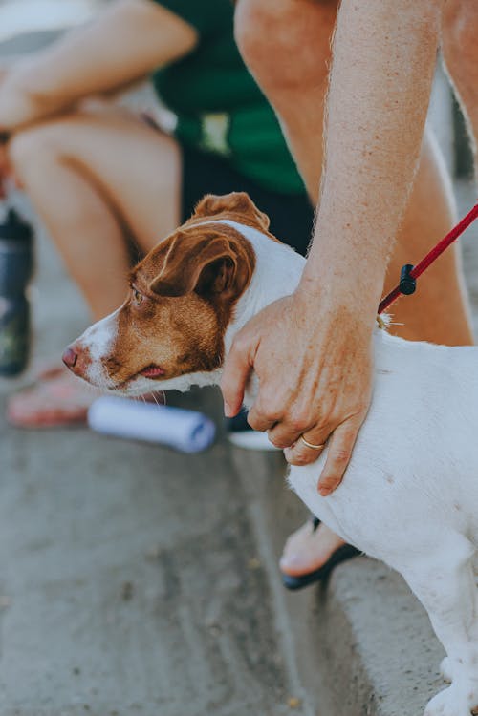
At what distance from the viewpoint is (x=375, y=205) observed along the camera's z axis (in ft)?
4.83

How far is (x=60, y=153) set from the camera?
339 cm

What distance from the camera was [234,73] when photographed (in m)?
3.04

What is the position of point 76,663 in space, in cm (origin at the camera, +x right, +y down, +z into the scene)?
(-38, 72, 230)

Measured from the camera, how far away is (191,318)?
162 centimetres

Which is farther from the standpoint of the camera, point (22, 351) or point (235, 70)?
point (22, 351)

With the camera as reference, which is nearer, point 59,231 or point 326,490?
point 326,490

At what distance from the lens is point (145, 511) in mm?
2961

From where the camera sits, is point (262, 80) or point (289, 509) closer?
point (262, 80)

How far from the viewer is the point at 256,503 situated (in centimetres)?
293

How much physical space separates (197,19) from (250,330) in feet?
5.86

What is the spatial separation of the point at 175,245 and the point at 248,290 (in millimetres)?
148

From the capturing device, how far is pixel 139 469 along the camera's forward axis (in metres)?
3.21

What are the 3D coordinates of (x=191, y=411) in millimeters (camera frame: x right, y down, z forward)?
(-165, 189, 3404)

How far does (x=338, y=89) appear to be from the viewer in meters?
1.49

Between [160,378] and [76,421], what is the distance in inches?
75.5

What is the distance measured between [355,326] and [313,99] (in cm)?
68

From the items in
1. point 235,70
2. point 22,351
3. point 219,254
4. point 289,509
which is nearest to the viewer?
point 219,254

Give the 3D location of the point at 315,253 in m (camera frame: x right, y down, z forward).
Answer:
(0.12, -0.16, 1.49)

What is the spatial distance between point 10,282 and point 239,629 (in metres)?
1.76

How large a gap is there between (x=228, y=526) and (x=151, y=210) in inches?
41.9

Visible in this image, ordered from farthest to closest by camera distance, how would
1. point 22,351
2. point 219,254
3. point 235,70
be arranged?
point 22,351, point 235,70, point 219,254

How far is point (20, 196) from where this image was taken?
5832 millimetres
